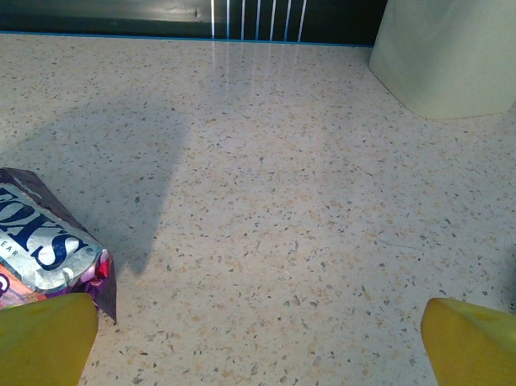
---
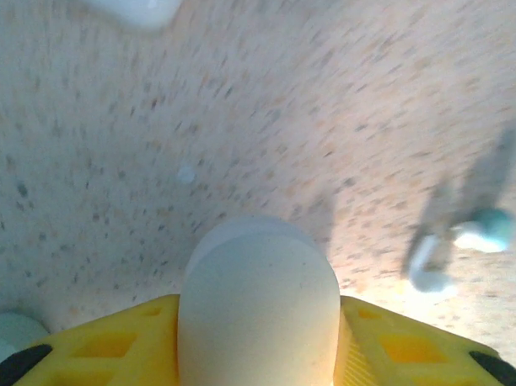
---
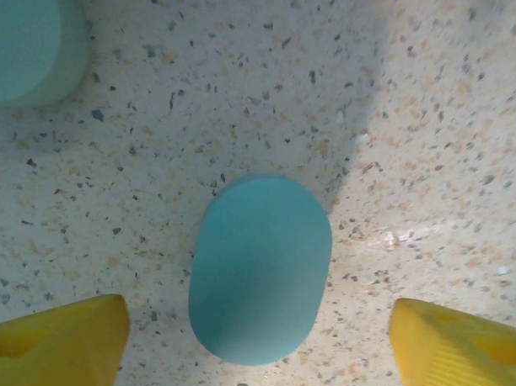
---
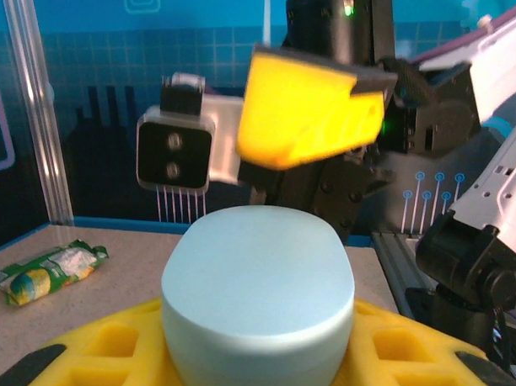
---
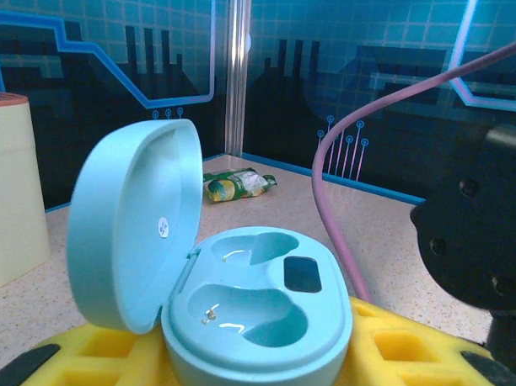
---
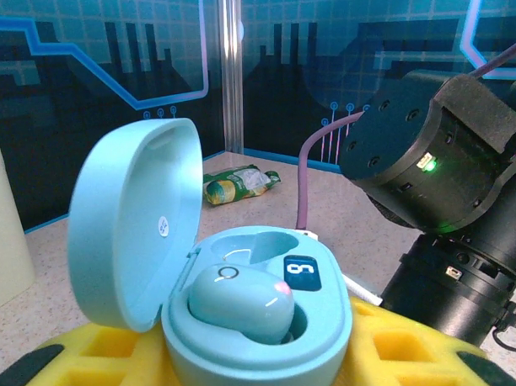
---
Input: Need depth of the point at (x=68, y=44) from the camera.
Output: 51.6 centimetres
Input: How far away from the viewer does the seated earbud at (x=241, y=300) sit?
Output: 6.0 centimetres
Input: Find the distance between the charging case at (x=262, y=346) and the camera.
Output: 5.5 centimetres
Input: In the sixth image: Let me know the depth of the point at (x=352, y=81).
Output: 69.6 centimetres
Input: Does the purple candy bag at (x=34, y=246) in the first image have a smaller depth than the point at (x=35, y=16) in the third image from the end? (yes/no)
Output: yes
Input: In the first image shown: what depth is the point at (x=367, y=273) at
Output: 19.4 centimetres
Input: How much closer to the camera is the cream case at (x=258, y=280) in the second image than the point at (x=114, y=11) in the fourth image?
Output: 56.7 centimetres
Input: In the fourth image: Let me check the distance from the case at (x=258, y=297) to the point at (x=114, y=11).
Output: 75.3 centimetres
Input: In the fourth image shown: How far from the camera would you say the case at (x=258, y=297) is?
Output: 5.8 centimetres
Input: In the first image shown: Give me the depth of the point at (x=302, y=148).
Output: 26.6 centimetres
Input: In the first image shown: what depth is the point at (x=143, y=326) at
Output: 16.4 centimetres
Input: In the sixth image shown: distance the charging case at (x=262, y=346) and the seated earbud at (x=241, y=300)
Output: 0.9 centimetres
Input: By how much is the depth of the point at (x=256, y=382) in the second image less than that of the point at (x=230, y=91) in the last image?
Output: 76.6 centimetres
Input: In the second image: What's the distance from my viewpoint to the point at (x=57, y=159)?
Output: 12.9 centimetres
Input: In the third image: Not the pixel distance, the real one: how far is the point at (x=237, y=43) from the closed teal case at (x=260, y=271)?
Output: 7.4 centimetres
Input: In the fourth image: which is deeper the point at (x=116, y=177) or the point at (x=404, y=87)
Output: the point at (x=116, y=177)
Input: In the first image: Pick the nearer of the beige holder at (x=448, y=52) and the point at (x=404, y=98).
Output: the beige holder at (x=448, y=52)
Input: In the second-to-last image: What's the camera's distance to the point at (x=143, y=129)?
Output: 6.1 centimetres
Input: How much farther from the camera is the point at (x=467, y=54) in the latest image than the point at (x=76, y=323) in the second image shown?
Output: 44.3 centimetres
